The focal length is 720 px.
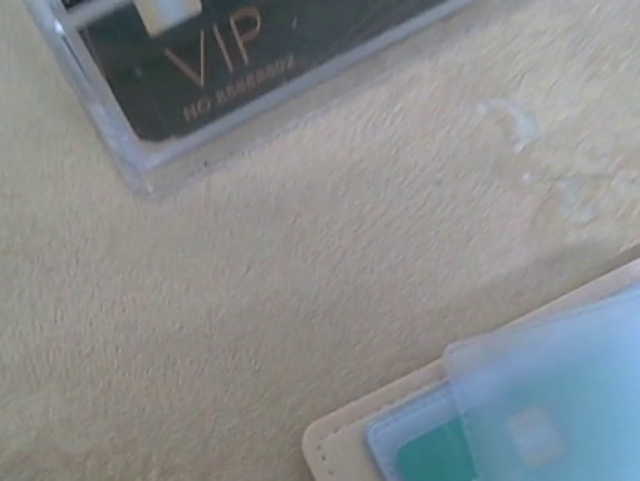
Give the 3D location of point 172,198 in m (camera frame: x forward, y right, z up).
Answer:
(0.152, -0.031, 0.009)

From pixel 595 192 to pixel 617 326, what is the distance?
3.1 cm

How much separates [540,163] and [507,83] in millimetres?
20

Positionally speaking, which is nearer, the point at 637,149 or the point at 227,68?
the point at 227,68

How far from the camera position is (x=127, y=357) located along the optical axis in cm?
14.6

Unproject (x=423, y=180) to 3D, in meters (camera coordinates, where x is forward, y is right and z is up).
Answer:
(0.158, 0.023, 0.013)

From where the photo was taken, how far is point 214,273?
151 millimetres

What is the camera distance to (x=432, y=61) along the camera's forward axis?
0.534 feet

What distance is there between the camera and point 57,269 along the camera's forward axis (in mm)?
148

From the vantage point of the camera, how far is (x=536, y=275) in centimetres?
15.6

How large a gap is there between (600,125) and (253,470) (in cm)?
10.8

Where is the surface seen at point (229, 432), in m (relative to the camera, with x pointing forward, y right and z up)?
(0.145, -0.019, -0.039)

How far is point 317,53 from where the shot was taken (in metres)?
0.148

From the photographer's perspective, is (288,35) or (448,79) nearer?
(288,35)

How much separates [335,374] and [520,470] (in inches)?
1.64

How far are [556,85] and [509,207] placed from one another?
0.031 m

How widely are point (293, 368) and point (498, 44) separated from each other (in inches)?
3.42

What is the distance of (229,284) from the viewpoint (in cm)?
15.0

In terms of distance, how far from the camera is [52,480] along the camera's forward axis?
0.462ft

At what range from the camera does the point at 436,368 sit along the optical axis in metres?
0.151
